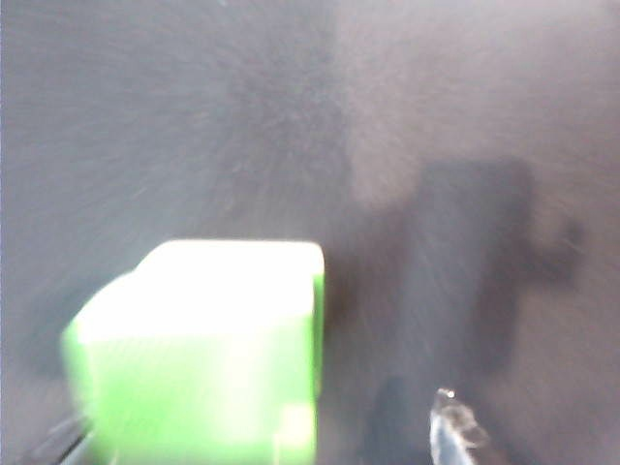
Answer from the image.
Guess how far point <593, 338> is from the lens.

It's about 5.1 in away.

Distance of point <565, 238> from the lens?

Roughly 4.8 in from the viewpoint.

From where the camera sits, does point <544, 319> lie nearer than point <225, 28>? Reply YES or NO.

NO

Report the point-to-point distance between point <565, 238> and point <6, 99>.

Just about 5.9 in.

How far is point <544, 319> located from point <537, 439>?

Straight line: 1.6 in.

What's the straight distance from point <593, 338> over to point <225, 28>?

Somewhere around 5.2 in.

what depth is point <6, 99> at

The depth is 4.3 in.

